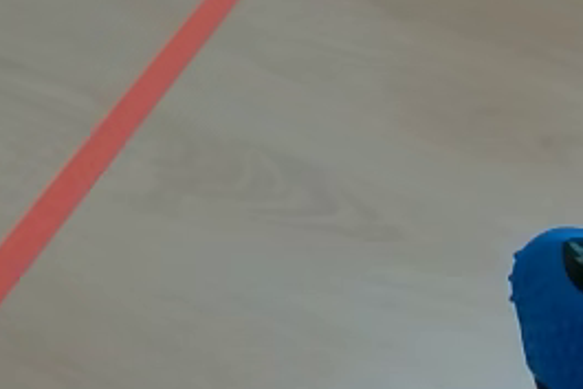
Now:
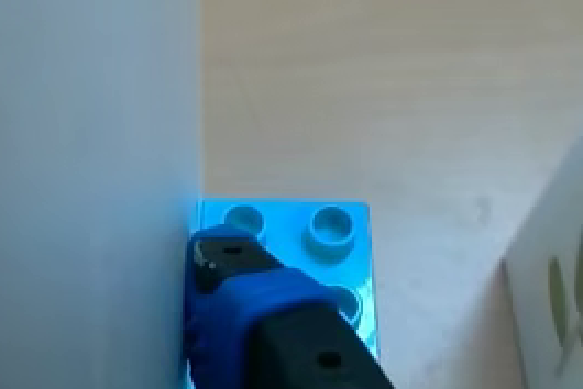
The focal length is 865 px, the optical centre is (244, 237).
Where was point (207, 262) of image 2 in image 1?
on the gripper
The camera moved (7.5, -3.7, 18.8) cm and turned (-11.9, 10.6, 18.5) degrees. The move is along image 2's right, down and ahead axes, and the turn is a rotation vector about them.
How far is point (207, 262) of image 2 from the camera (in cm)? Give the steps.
In image 1: it moves with the camera, so can't triangulate
Estimated depth ≈ 11.6 cm
